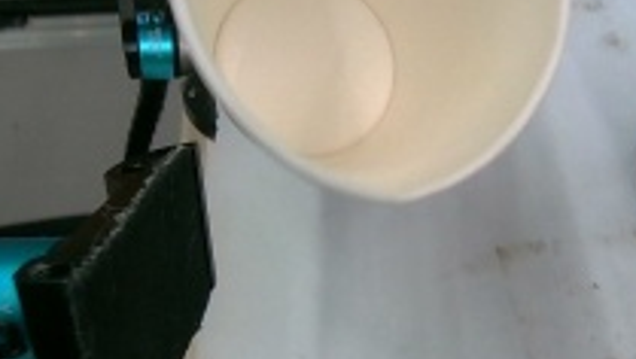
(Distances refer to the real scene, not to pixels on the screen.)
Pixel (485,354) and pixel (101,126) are 116.6 cm apart.
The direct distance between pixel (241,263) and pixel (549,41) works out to 22.3 cm.
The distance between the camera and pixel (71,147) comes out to 129.0 cm.
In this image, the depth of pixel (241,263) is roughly 31.5 cm.
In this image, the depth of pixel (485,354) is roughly 27.0 cm.
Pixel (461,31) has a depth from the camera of 14.3 cm.
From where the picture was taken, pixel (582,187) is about 32.0 cm away.
